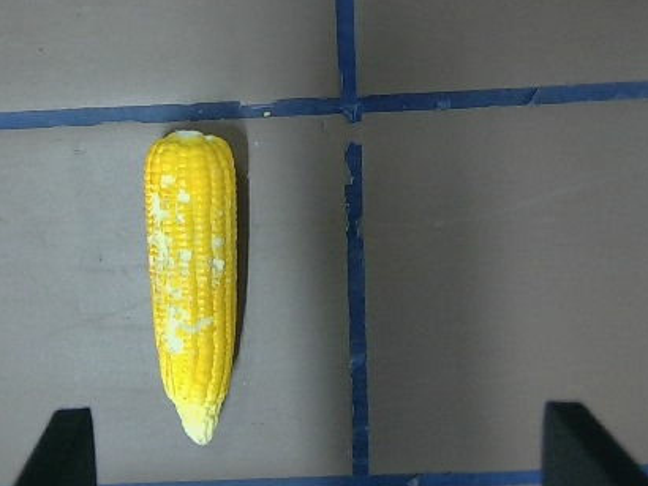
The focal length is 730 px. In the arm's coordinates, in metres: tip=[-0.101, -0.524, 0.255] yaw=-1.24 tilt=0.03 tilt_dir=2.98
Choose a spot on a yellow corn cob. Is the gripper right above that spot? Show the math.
Yellow corn cob: pixel (190, 166)
Going straight down, the gripper lands at: (287, 193)
Gap right in the picture ~ -0.051 m
Gap up in the picture ~ 0.025 m
Picture right, in the arm's axes = (cos(yaw), sin(yaw)) = (cos(-1.24), sin(-1.24)) = (0.325, -0.946)
Picture up, in the arm's axes = (-sin(yaw), cos(yaw)) = (0.946, 0.325)
Move = gap right * picture right + gap up * picture up = -0.051 * (0.325, -0.946) + 0.025 * (0.946, 0.325) = (0.007, 0.056) m
Target = tip + move = (-0.101, -0.524) + (0.007, 0.056) = (-0.094, -0.468) m
Distance to move = sqrt(0.007**2 + 0.056**2) = 0.056 m
Lined up (within 0.02 m)? 0.056 >= 0.02, so no
